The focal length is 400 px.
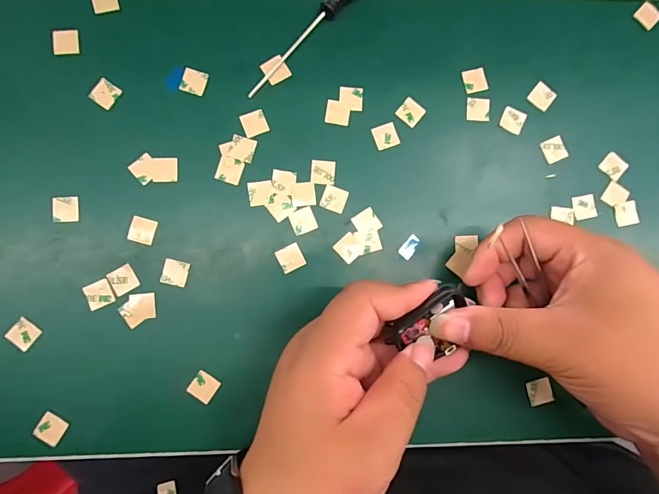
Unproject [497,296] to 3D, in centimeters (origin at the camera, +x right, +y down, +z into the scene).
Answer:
(9.7, 2.9, 23.4)

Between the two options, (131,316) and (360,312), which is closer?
(360,312)

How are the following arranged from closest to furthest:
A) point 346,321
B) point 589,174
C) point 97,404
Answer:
point 346,321 < point 97,404 < point 589,174

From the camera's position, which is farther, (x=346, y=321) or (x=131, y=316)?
(x=131, y=316)

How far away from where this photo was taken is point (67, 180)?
24.0 centimetres

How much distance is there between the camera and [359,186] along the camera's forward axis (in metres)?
0.259

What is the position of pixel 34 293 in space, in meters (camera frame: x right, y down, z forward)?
(-0.178, 0.028, 0.232)

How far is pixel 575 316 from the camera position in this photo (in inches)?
7.64

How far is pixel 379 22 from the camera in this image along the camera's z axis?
0.866 ft

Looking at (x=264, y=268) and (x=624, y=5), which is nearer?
(x=264, y=268)

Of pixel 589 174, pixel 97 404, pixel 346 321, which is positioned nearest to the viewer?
pixel 346 321

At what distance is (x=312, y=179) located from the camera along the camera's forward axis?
25.6 cm

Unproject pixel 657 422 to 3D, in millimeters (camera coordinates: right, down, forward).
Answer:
(141, 76, 178)

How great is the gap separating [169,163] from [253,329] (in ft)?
0.384

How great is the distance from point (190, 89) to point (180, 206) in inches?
3.00

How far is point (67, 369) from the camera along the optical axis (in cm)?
23.2

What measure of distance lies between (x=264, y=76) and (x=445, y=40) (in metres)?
0.124

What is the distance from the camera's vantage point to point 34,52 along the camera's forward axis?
0.796 feet

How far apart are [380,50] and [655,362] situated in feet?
0.742

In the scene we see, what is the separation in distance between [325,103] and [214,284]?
136 millimetres

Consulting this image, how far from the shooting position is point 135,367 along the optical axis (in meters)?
0.237

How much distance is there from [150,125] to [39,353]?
0.506 ft

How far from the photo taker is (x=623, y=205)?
274 millimetres
